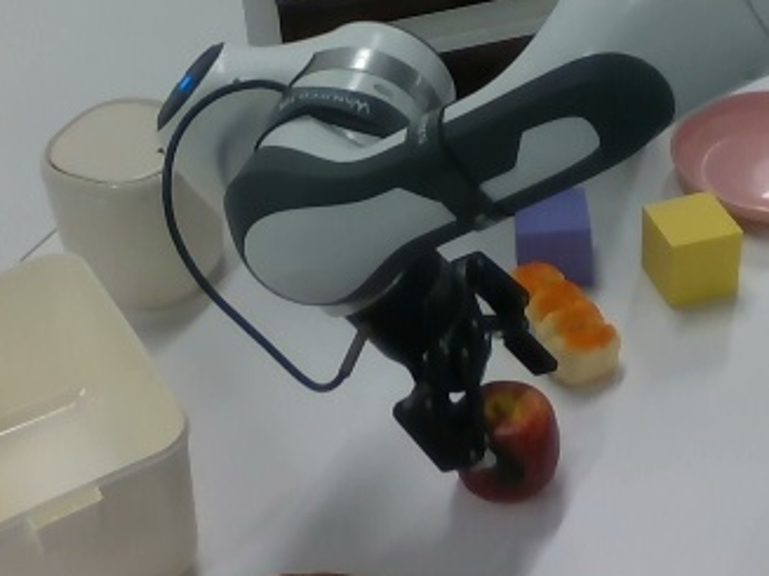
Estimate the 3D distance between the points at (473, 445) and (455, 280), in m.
0.108
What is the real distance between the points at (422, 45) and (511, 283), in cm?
24.9
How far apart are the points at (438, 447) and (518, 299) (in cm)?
13.0
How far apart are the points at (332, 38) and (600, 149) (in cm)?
20.5
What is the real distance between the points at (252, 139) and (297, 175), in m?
0.115
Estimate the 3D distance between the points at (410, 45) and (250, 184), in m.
0.135
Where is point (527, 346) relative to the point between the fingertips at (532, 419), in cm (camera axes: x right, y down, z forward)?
-0.1, -4.7, 1.8
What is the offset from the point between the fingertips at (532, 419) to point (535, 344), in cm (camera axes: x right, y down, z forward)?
0.3, -5.0, 1.3
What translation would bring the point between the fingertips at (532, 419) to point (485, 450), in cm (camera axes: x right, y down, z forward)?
-3.8, 0.8, -5.3
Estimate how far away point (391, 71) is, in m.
0.802
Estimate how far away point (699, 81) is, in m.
0.670
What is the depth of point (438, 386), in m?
0.926
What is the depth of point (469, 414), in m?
0.934
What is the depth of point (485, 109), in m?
0.689
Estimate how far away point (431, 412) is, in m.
0.906
